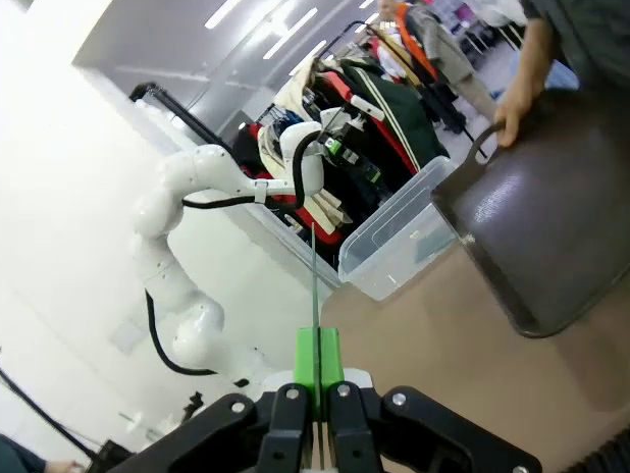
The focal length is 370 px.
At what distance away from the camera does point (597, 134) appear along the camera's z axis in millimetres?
348

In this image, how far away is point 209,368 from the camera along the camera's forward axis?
35.47 inches

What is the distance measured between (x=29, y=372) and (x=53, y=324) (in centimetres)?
44.7

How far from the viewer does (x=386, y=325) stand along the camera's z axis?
0.666 meters

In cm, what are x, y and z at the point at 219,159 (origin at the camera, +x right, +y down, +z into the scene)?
(-22.1, -18.0, 82.5)

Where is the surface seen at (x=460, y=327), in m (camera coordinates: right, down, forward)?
(0.213, 0.132, 0.499)

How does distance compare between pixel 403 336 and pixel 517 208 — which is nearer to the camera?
pixel 517 208

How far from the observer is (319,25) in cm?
530.4

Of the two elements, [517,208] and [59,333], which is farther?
[59,333]

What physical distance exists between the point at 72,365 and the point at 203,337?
2281 millimetres

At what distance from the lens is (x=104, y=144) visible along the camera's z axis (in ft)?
5.861

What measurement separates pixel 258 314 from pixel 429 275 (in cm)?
150.7

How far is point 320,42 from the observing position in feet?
18.077

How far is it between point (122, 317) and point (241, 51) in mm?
3155

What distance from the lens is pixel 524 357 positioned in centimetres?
36.1

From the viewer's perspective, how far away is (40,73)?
5.393ft

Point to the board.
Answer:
[314,290]

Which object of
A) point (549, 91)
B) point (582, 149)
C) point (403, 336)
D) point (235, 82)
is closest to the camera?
point (582, 149)
